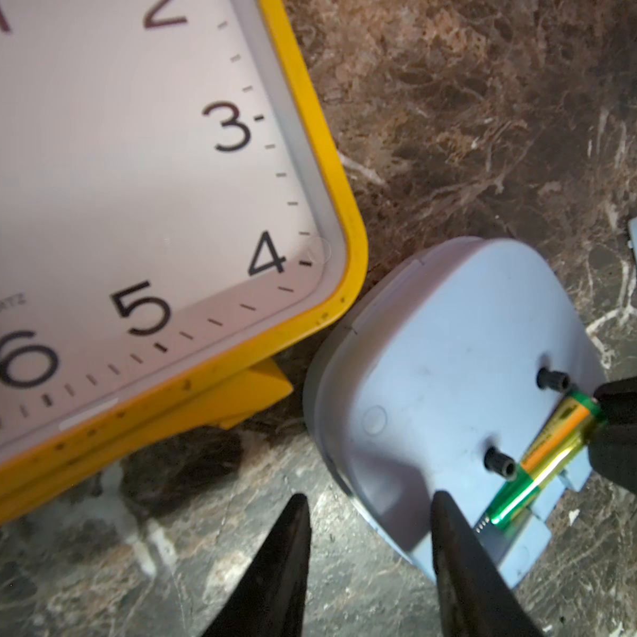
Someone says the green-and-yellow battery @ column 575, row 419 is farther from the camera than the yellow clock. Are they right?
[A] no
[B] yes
[B] yes

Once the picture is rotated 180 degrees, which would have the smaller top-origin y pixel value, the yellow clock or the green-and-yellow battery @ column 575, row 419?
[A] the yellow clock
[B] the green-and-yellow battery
[B] the green-and-yellow battery

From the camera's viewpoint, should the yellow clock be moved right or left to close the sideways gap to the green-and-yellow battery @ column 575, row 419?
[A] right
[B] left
[A] right

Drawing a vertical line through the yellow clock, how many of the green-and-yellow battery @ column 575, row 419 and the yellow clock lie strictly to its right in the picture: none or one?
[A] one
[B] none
[A] one

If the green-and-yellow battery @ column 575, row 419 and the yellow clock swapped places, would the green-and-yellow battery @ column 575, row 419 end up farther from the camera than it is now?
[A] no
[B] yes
[A] no

